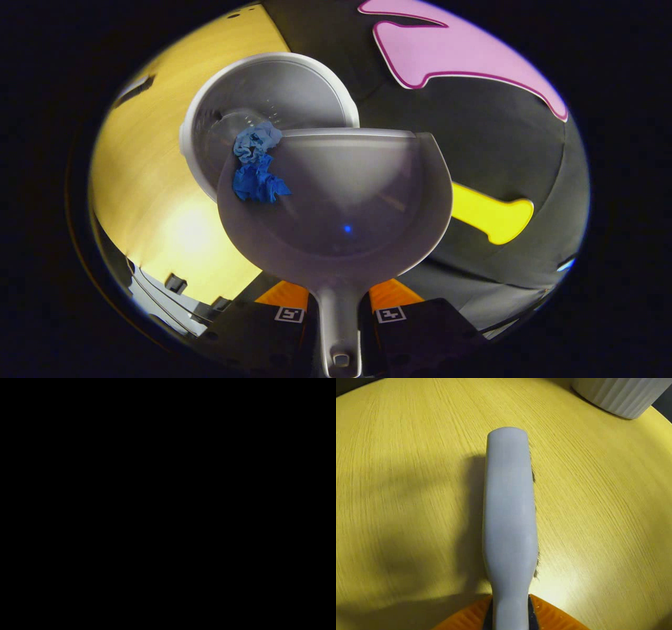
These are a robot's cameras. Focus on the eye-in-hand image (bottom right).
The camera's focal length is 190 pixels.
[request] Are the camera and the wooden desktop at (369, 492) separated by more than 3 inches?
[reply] Yes.
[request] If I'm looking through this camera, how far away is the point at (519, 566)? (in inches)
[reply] 4.2 inches.
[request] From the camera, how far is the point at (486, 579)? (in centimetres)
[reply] 14.4 centimetres.
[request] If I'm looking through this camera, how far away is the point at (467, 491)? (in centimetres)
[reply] 17.5 centimetres.
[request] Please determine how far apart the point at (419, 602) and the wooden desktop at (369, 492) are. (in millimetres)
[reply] 131 millimetres.
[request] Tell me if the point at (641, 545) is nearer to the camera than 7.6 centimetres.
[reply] No.
